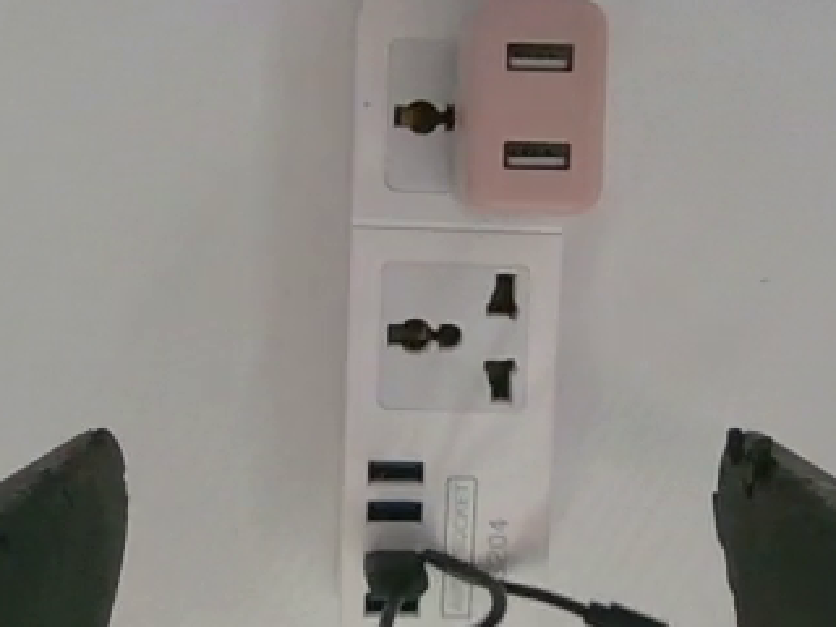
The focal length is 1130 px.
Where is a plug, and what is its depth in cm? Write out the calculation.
Pixel: (536, 37)
Edge pixels: (459, 102), (605, 106)
Size in pixels = sqrt((605 - 459)^2 + (106 - 102)^2) = 146 px
Real size ≈ 2.7 cm
Distance from the camera = focal length * real size / size in pixels = 1130 * 2.7 / 146 = 20.9 cm
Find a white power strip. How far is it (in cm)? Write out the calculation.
Pixel: (453, 267)
Edge pixels: (352, 308), (558, 315)
Size in pixels = sqrt((558 - 352)^2 + (315 - 308)^2) = 206 px
Real size ≈ 4.7 cm
Distance from the camera = focal length * real size / size in pixels = 1130 * 4.7 / 206 = 25.8 cm
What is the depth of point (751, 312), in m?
0.29
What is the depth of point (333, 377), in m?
0.29
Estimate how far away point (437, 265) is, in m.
0.25
